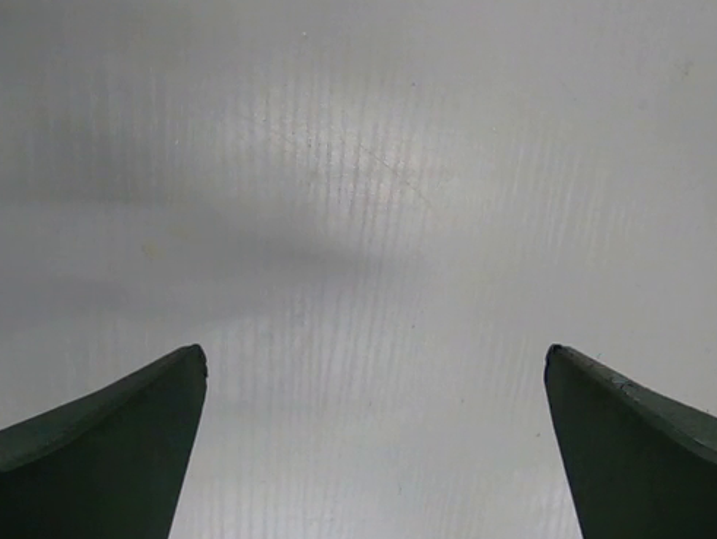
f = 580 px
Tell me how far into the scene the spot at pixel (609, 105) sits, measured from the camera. roughly 22.2 centimeters
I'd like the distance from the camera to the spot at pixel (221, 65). roughly 18.0 centimeters
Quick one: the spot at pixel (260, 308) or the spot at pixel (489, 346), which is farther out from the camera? the spot at pixel (489, 346)
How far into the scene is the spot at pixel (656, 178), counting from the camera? roughly 23.7 centimeters
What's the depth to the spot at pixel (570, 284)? roughly 23.7 centimeters
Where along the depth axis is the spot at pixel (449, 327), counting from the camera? roughly 22.5 centimeters
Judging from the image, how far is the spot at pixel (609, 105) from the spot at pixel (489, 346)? roughly 10.7 centimeters
